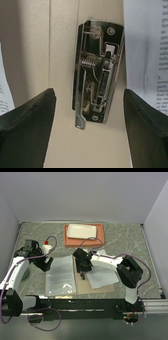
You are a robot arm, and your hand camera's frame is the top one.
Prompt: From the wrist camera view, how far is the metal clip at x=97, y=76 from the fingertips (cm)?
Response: 2.4 centimeters.

